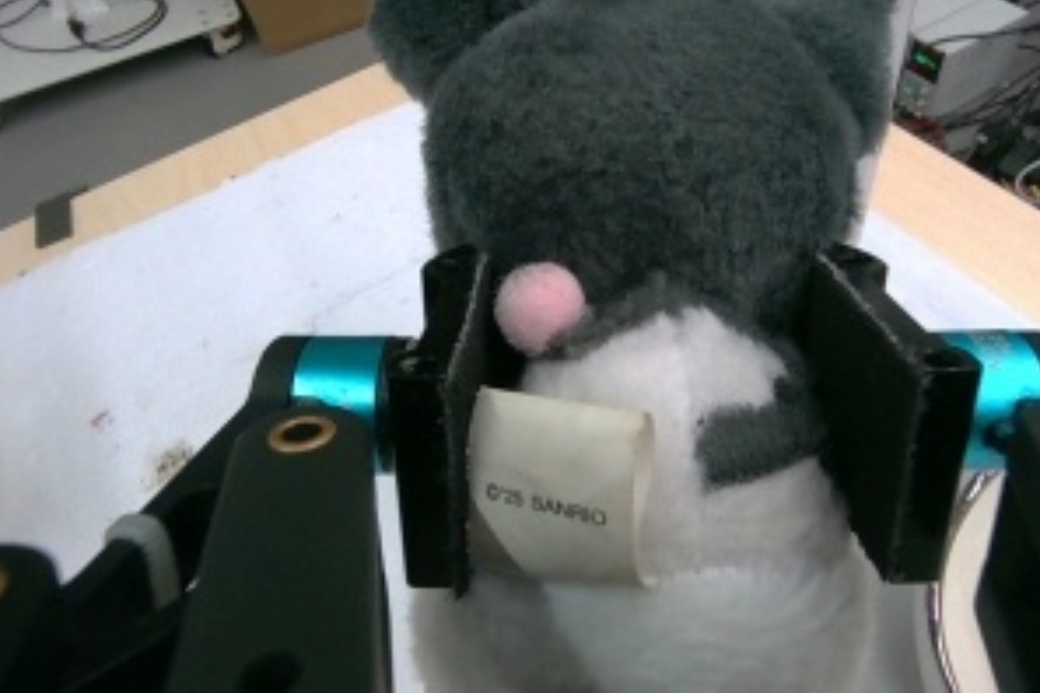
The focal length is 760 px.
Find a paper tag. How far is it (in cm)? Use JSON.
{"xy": [558, 453], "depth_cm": 7.3}
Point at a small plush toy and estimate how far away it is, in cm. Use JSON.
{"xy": [656, 110], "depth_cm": 8.2}
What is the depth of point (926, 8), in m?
1.349
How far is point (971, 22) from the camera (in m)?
1.307
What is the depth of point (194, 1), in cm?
180.4
